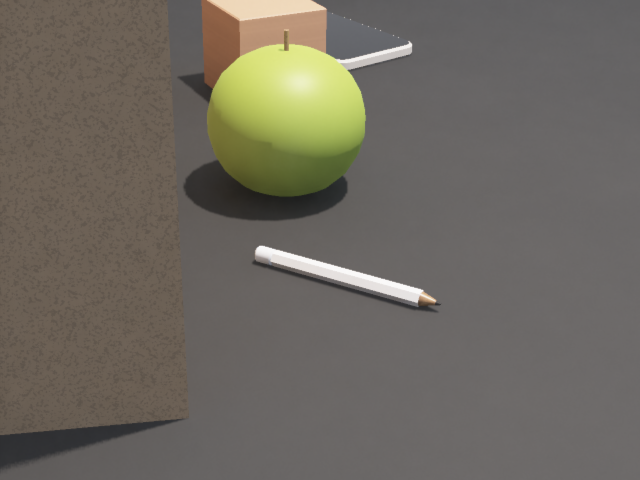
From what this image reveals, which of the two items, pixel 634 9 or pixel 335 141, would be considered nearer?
pixel 335 141

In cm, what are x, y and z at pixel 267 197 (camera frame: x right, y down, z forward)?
(-2.7, -2.2, 53.8)

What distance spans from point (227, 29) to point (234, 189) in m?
0.134

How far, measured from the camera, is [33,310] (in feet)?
1.135

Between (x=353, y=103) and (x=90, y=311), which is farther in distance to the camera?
(x=353, y=103)

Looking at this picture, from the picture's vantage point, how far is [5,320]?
346 mm

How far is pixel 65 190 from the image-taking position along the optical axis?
328 mm

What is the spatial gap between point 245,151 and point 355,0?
15.90 inches

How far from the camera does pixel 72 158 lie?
1.061ft

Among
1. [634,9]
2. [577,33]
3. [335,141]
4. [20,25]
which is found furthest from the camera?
[634,9]

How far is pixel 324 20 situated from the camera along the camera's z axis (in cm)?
64.1

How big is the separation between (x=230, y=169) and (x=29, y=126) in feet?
0.678

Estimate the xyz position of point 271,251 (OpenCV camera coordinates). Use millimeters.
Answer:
(-22, 5, 472)

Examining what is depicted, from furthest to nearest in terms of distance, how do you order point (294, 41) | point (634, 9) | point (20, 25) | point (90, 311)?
point (634, 9) → point (294, 41) → point (90, 311) → point (20, 25)

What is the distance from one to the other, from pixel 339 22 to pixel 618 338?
16.68 inches

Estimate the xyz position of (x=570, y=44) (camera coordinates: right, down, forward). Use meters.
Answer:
(0.184, -0.144, 0.773)

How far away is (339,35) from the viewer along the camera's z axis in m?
0.756

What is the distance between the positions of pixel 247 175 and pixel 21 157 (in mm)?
199

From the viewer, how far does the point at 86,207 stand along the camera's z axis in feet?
1.089

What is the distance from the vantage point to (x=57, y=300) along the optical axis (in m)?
0.346

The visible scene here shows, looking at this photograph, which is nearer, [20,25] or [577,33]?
[20,25]

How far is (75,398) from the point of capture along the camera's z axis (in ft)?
1.197

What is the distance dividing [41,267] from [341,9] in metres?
0.552
